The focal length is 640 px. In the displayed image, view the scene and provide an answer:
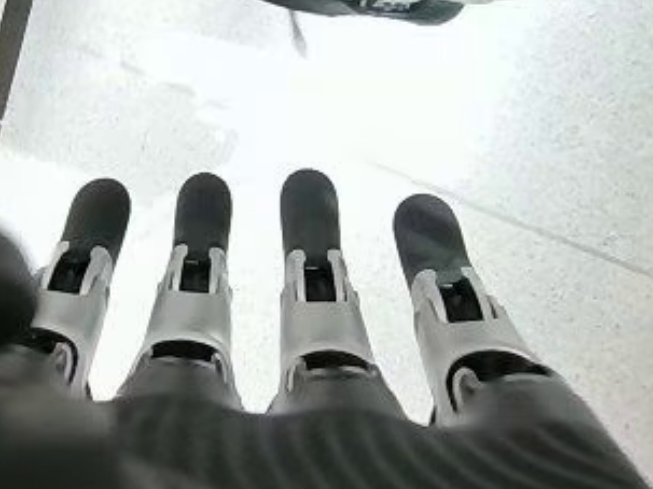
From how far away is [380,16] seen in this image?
527mm

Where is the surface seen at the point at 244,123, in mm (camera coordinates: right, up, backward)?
(-73, 108, -560)

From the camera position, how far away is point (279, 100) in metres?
0.554

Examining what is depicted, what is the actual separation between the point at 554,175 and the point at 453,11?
161mm

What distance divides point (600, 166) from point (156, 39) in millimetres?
385

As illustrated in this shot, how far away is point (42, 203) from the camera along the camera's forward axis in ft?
1.820

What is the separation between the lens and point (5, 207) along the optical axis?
55.0 cm

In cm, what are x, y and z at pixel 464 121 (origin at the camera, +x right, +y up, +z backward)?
(11.2, 10.3, -55.9)

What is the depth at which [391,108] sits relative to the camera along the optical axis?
1.822 ft

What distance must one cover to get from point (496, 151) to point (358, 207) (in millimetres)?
121

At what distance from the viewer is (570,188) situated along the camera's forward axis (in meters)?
0.579

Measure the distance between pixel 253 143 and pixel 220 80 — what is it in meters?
0.063

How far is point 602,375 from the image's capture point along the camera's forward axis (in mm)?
631

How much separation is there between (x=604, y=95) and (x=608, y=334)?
208 mm

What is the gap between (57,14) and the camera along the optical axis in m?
0.508

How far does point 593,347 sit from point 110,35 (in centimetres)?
50.3

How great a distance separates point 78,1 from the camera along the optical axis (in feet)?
1.669

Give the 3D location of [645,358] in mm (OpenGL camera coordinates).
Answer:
(269, -97, -626)
